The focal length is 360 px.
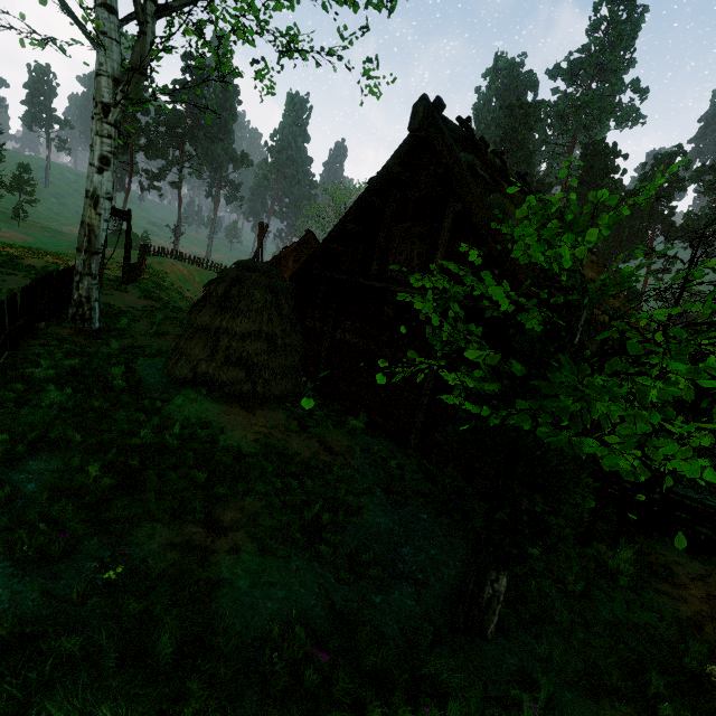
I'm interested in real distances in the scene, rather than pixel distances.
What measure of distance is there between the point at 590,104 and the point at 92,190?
75.8 metres

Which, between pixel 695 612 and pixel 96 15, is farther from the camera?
pixel 96 15

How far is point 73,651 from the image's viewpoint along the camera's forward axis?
301cm

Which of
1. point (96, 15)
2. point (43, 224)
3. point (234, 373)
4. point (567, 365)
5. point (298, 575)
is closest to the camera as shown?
point (567, 365)

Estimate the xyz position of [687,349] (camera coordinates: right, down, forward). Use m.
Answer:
(1.64, -0.04, 1.78)

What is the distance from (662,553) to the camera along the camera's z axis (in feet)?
21.6

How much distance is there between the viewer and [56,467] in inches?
210

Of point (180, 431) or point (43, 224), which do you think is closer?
point (180, 431)

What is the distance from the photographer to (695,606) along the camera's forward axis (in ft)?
17.6

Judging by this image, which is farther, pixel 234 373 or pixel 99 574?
pixel 234 373

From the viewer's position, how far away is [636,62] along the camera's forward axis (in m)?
64.1

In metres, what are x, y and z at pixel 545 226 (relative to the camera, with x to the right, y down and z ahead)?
(5.18, -3.63, 9.89)

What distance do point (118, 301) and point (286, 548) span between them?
45.2 feet

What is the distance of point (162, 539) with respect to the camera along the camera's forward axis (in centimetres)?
455

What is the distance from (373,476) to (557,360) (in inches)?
177

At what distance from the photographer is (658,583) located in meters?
5.73

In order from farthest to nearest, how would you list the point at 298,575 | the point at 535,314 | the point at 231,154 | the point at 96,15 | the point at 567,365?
the point at 231,154
the point at 96,15
the point at 298,575
the point at 535,314
the point at 567,365

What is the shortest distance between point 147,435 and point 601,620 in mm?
7638

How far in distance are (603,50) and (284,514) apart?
91196 mm

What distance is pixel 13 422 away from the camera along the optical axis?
5.93 m

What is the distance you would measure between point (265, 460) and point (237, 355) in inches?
101

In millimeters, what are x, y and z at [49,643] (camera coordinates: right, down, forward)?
(-2593, 2405, 3012)

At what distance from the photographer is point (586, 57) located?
6512 cm
